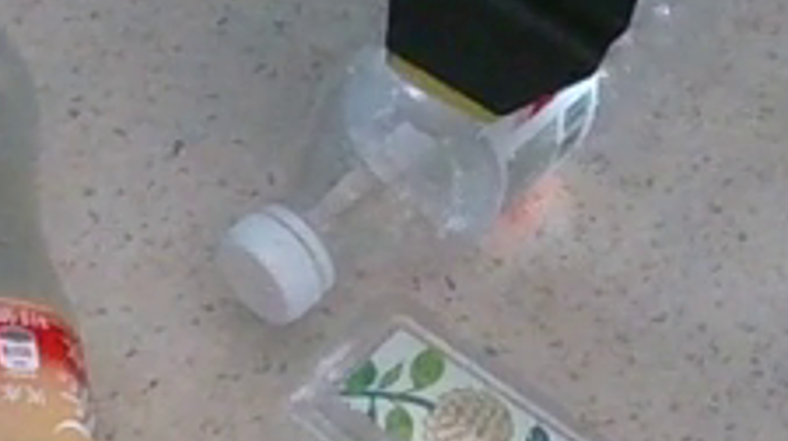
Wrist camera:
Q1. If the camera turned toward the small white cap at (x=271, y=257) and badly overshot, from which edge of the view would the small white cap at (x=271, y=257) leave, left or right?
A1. right

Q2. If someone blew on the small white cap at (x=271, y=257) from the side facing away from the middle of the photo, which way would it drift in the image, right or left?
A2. right

